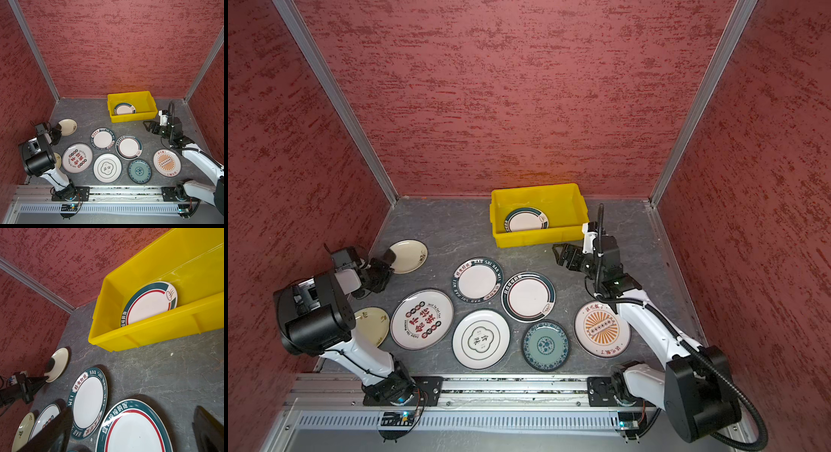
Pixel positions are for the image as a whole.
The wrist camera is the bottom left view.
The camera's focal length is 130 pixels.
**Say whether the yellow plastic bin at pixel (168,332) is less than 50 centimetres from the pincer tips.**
yep

